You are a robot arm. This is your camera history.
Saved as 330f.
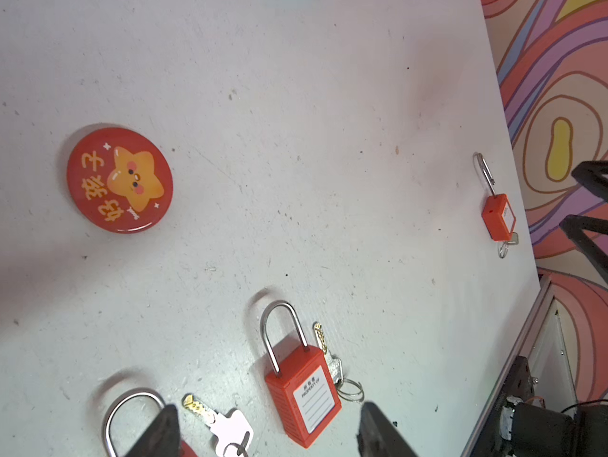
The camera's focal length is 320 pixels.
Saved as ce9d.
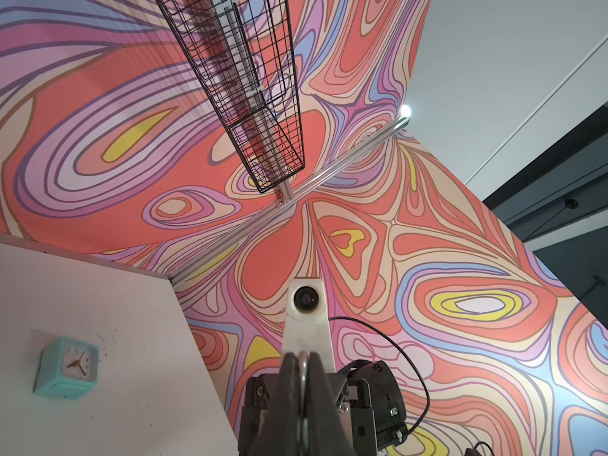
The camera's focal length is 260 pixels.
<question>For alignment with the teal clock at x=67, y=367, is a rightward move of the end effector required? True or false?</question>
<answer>false</answer>
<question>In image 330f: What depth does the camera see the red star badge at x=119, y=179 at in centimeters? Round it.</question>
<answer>16</answer>
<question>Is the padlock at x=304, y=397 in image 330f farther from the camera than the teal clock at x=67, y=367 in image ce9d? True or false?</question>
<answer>false</answer>
